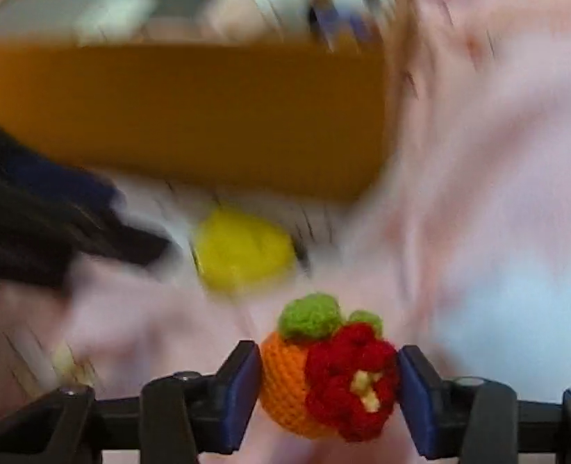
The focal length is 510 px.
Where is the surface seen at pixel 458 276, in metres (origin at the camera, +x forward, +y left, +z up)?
(0.207, -0.071, -0.018)

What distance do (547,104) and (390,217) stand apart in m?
0.107

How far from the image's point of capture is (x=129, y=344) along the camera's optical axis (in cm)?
25.8

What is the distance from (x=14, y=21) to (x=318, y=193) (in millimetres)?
274

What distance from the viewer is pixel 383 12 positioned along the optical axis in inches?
13.90

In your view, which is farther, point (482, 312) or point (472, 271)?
point (472, 271)

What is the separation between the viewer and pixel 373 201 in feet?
0.963

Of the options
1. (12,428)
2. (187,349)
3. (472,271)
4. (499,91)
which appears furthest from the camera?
(187,349)

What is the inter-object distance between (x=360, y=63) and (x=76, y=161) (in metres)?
0.221

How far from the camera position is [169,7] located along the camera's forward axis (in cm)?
42.0

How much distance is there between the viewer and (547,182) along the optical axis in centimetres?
19.1

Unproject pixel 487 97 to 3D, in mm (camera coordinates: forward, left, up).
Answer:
(231, -96, 65)

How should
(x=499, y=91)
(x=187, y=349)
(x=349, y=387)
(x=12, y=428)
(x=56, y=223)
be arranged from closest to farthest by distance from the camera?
(x=12, y=428), (x=349, y=387), (x=56, y=223), (x=499, y=91), (x=187, y=349)

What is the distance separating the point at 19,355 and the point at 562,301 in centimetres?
25.1

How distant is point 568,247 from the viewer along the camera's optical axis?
16.4 centimetres

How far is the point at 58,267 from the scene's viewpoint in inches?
6.30

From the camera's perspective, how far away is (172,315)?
27.7 centimetres

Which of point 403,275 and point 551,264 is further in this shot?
point 403,275

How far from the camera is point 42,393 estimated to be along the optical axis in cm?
23.4

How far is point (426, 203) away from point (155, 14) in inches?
12.15

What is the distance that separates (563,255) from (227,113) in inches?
7.49

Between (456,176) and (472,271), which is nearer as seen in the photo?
(472,271)

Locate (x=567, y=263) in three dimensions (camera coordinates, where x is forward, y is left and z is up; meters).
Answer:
(0.158, -0.094, -0.011)
